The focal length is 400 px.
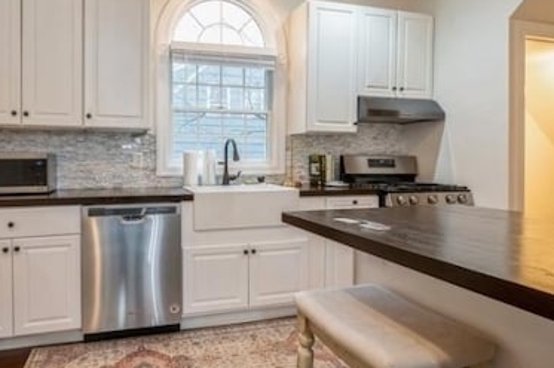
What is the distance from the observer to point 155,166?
10.4 ft

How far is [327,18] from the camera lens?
3368 millimetres

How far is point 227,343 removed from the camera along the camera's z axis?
2.63 metres

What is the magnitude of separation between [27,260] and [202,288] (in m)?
1.13

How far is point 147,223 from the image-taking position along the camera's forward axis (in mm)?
2558

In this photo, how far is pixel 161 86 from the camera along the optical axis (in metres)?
3.13

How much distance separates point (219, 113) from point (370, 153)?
1515 mm

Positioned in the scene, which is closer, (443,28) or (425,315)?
(425,315)

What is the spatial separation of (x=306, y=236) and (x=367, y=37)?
1.78 metres

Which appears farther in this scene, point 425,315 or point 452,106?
point 452,106

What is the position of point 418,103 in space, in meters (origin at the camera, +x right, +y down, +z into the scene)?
(1.19, -0.71, 3.72)

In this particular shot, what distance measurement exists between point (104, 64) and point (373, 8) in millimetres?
2348

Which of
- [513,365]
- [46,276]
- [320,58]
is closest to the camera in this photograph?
[513,365]

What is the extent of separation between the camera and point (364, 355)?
3.88 ft

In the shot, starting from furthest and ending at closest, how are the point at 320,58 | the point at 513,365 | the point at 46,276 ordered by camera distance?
the point at 320,58
the point at 46,276
the point at 513,365

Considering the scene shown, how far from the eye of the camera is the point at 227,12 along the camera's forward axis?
11.3ft

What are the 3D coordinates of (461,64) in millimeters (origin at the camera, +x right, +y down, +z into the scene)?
(1492, -1005, 3590)

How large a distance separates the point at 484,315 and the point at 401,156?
2.75 m

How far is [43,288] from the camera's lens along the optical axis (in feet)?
7.62

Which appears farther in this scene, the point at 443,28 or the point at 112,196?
the point at 443,28

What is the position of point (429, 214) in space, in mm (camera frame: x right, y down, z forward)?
(616, 122, 1801)

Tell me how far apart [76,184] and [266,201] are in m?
1.47

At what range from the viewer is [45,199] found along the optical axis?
7.47ft
